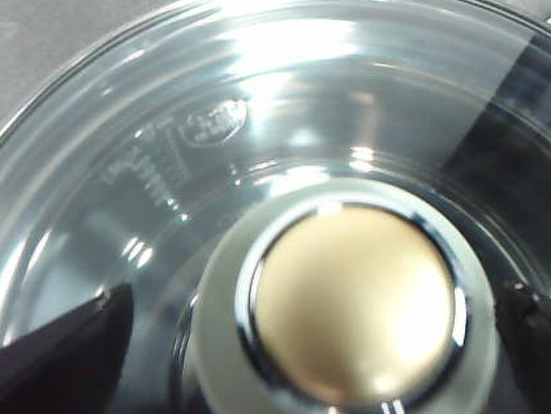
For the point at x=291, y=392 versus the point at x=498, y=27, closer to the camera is the point at x=291, y=392.
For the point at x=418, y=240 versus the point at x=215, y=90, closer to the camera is the point at x=418, y=240.
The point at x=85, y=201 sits twenty centimetres from the camera.
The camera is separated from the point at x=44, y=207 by twenty centimetres.
